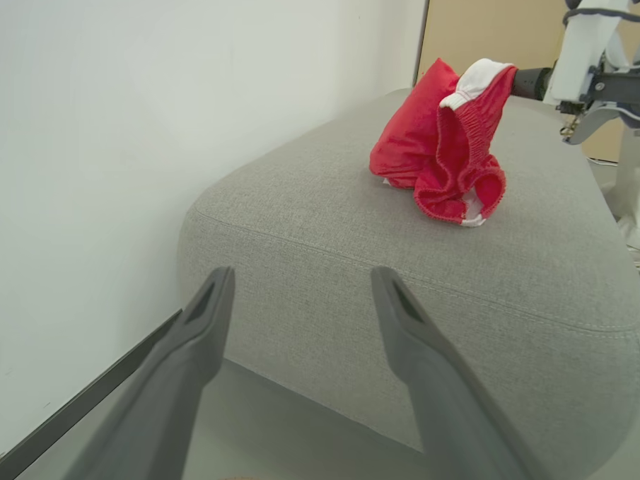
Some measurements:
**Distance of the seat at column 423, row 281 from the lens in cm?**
about 32.3 centimeters

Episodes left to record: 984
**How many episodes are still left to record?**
There are 984 episodes left to record.

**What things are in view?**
Red and white cloth, grey padded seat, white wall, gripper fingers, part of another robot arm

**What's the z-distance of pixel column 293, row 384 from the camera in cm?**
about 41.9 centimeters

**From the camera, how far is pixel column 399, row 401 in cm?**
about 35.1 centimeters

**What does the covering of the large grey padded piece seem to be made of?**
Woven fabric

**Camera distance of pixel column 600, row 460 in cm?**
about 30.6 centimeters

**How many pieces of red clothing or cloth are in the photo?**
There is one.

